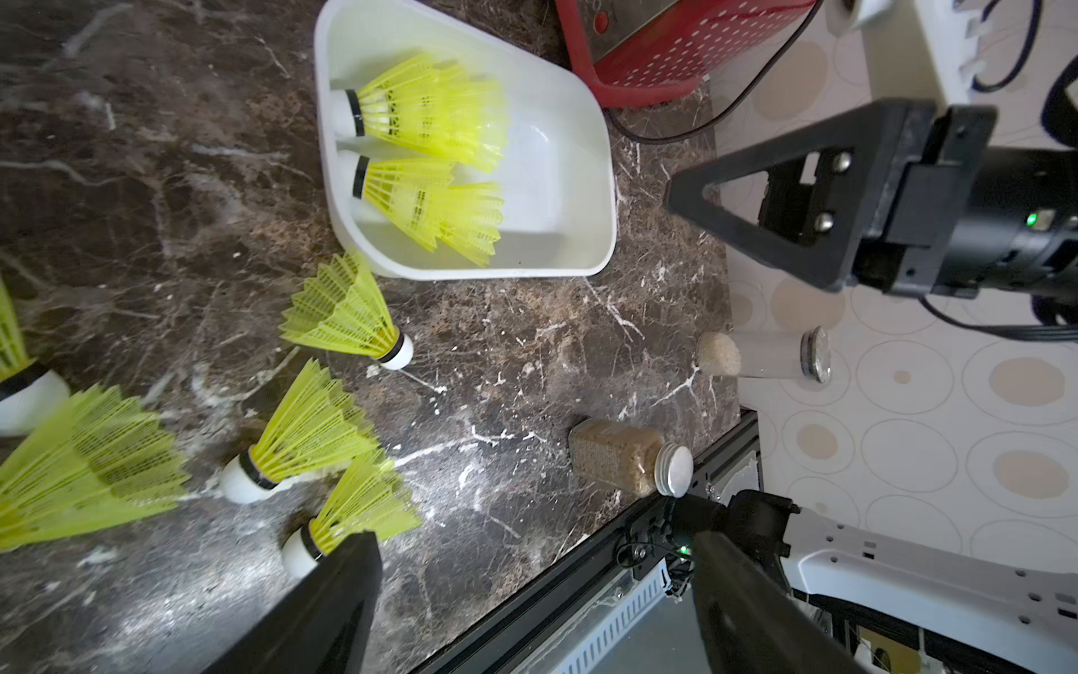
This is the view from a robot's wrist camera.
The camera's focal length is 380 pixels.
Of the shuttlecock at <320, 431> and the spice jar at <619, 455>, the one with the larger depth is the spice jar.
